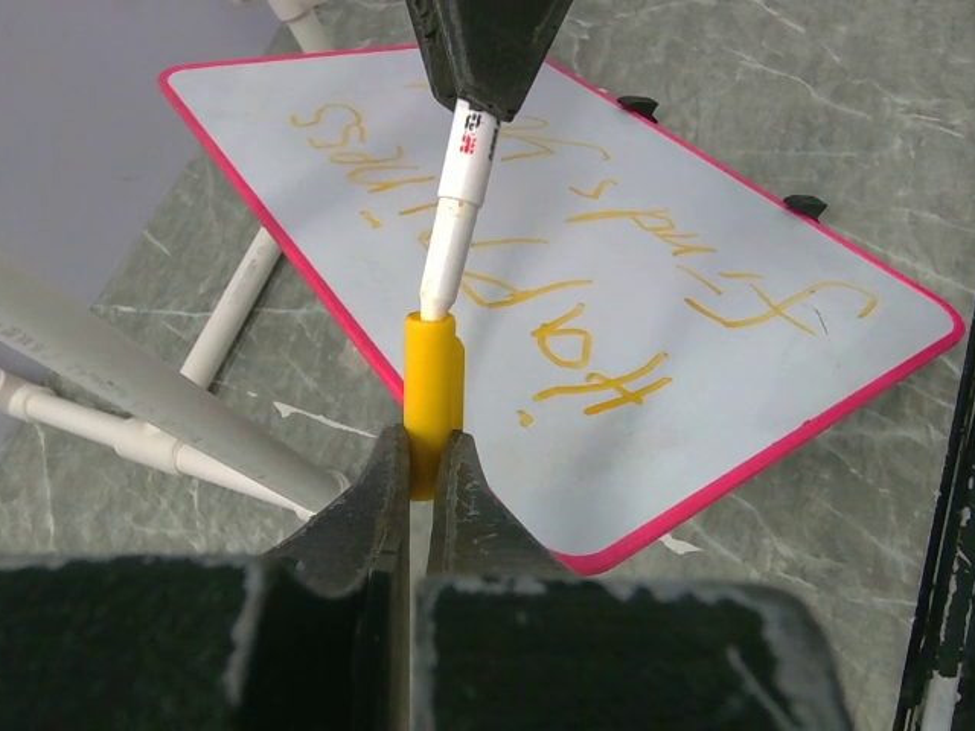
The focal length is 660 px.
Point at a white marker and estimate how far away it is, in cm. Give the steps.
Pixel: (471, 143)
Edges: (434, 321), (479, 111)
Apparent size = sqrt((479 - 434)^2 + (321 - 111)^2) = 215 px
Physical size: about 4.3 cm
Depth = focal length * physical size / apparent size = 660 * 4.3 / 215 = 13.2 cm
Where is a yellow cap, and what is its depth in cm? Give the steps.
Pixel: (434, 349)
Edges: (404, 406), (462, 406)
Apparent size = 462 - 404 = 58 px
Physical size: about 1.3 cm
Depth = focal length * physical size / apparent size = 660 * 1.3 / 58 = 14.8 cm
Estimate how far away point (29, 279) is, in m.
0.222
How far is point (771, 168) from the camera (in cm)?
45.9
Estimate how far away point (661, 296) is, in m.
0.322
